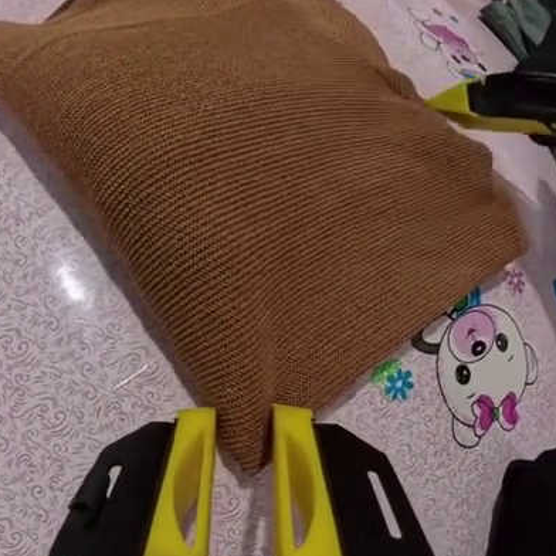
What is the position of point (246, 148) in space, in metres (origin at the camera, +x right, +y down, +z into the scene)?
(-0.015, -0.068, 0.210)

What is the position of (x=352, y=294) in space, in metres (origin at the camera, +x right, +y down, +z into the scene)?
(0.042, 0.008, 0.230)

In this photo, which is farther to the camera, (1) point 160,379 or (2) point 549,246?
(2) point 549,246

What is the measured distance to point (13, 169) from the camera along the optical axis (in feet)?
0.749

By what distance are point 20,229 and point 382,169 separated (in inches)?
8.92

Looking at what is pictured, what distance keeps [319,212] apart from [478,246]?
149 millimetres

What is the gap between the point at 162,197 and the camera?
18.8 centimetres

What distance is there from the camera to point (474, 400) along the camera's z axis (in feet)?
0.924

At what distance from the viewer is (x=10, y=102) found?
0.210m

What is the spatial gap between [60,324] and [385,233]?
20.1 centimetres

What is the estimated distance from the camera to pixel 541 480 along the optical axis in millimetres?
223

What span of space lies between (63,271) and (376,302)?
18.4cm

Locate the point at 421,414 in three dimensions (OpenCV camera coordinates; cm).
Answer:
(10.3, 8.9, 26.0)

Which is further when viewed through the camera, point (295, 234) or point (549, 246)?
point (549, 246)

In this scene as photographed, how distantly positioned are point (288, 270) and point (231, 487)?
0.123m

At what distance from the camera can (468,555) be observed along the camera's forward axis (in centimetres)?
23.5

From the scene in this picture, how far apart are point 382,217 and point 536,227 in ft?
0.839

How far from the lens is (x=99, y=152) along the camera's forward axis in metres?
0.190

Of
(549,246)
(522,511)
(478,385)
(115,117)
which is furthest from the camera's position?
(549,246)

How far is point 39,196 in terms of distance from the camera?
22.7cm

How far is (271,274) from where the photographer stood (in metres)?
0.203

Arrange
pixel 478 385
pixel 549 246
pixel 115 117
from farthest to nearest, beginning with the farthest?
pixel 549 246
pixel 478 385
pixel 115 117

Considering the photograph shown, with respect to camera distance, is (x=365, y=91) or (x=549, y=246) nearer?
(x=365, y=91)
